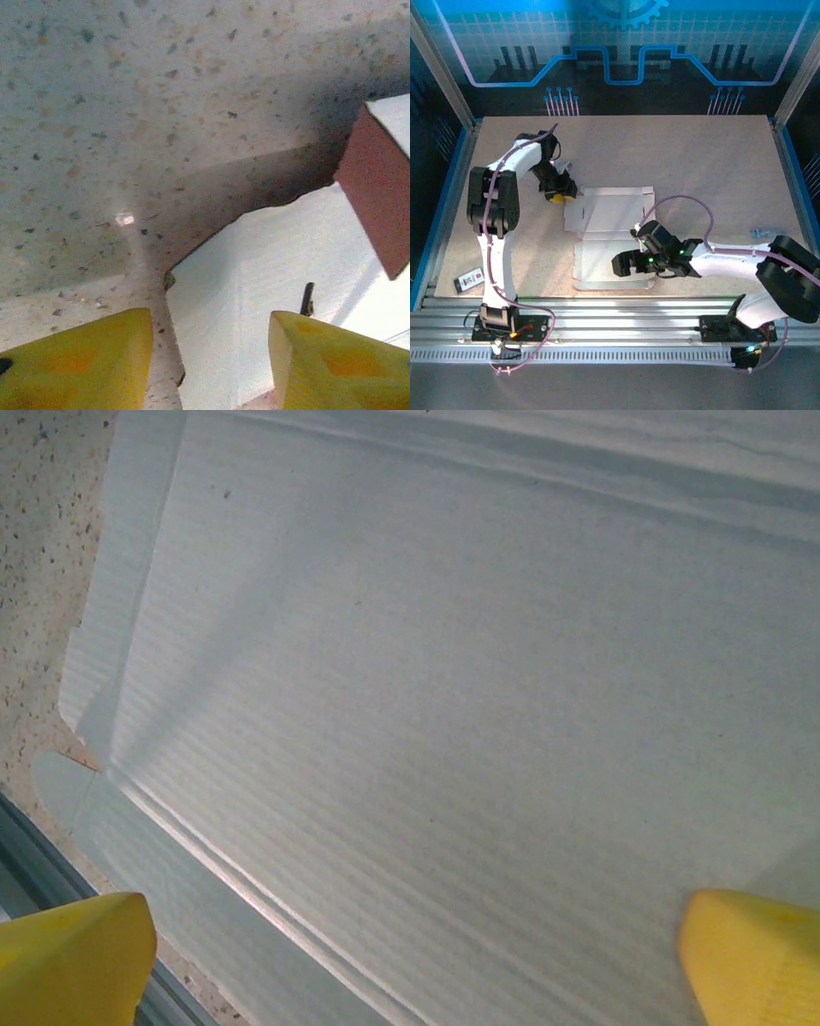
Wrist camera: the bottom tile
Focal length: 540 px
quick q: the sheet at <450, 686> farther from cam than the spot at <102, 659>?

Nope.

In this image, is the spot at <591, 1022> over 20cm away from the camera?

Nope.

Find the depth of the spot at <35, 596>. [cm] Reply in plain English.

The spot at <35, 596> is at a depth of 21.0cm.

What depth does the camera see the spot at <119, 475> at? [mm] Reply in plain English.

The distance between the lens and the spot at <119, 475> is 179mm.

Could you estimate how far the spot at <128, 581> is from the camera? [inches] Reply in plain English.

The spot at <128, 581> appears at a camera distance of 7.0in.

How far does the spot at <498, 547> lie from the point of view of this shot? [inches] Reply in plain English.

The camera is separated from the spot at <498, 547> by 4.4in.

